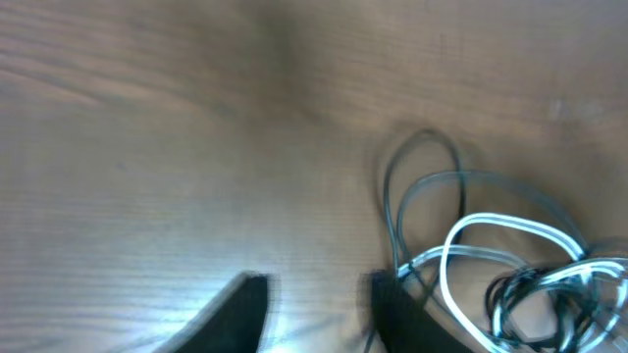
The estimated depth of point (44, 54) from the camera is 25 cm.
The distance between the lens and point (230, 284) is 27 cm.
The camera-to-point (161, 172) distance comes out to 26 cm.
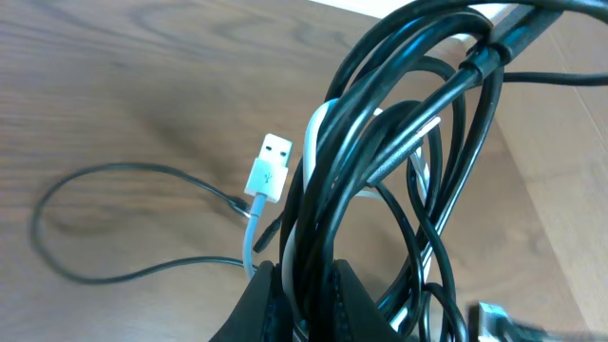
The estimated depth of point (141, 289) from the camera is 29 cm.
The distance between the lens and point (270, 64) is 47 cm.
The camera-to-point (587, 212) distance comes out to 66 cm.
